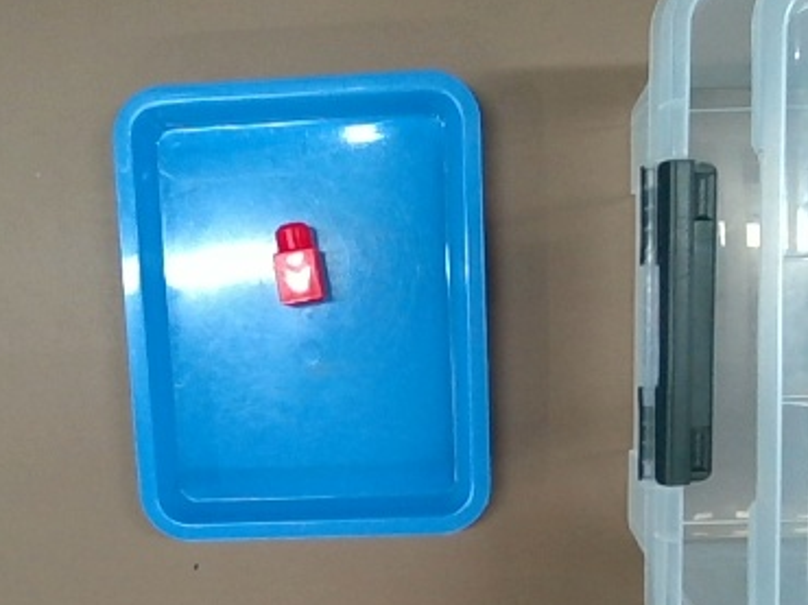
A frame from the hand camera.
**For the black latch at 686,328 and the blue tray at 169,446, whose distance to the camera is larger?**
blue tray

**the blue tray at 169,446, width
Answer in inches.**
10.4

